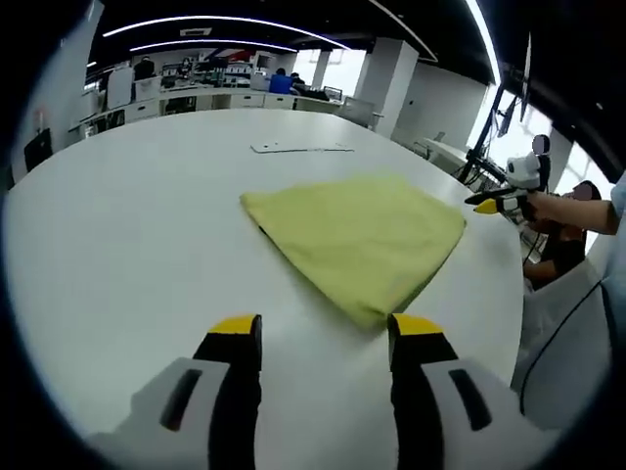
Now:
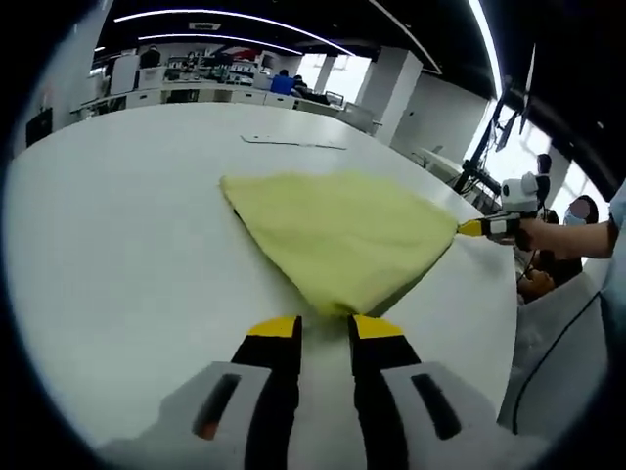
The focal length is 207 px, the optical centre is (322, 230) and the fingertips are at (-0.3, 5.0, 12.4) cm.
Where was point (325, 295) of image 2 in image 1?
[352, 300]
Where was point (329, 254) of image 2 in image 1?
[352, 263]
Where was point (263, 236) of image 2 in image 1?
[291, 251]
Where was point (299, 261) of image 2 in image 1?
[326, 271]
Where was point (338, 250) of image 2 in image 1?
[361, 258]
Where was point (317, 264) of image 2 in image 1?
[343, 274]
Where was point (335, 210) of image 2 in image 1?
[354, 219]
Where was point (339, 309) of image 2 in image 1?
[367, 312]
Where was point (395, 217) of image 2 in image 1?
[408, 220]
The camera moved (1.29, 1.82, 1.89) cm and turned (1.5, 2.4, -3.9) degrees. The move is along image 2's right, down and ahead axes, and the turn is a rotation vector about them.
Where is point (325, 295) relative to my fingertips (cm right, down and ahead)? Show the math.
Match in image 1: (352, 300)
Lens distortion: too large to triangulate
Estimated depth ≈ 15.0 cm
Right of the camera = (x - centre x) * depth / focal length = (325 - 322) * 15.0 / 207 = 0.2 cm
Down from the camera = (y - centre y) * depth / focal length = (295 - 230) * 15.0 / 207 = 4.7 cm
From the fingertips = (right, down, depth) - fingertips = (0.2, 4.7, 15.0) - (-0.3, 5.0, 12.4) = (0.5, -0.3, 2.6) cm
Would the fingertips close on that exact spot? no
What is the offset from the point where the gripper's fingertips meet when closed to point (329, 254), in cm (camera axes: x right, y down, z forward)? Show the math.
Match in image 1: (352, 263)
Lens distortion: small
Without the rotation = (352, 263) rotated by (-1.5, -2.4, 3.9) degrees = (341, 270)
Parallax in y = 270 - 254 = 16 px
Pixels from centre = 270 - 230 = 40 px
Depth = (focal length * move down - pixels from centre * move ahead) / parallax = (207 * 1.82 - 40 * 1.89) / 16 = (376.74 - 75.6) / 16 = 301.14 / 16 = 18.8 cm
Right of the camera = (x - centre x) * depth / focal length = (329 - 322) * 18.8 / 207 = 0.6 cm
Down from the camera = (y - centre y) * depth / focal length = (254 - 230) * 18.8 / 207 = 2.2 cm
From the fingertips = (right, down, depth) - fingertips = (0.6, 2.2, 18.8) - (-0.3, 5.0, 12.4) = (0.9, -2.8, 6.4) cm
Would the fingertips close on that exact spot? no
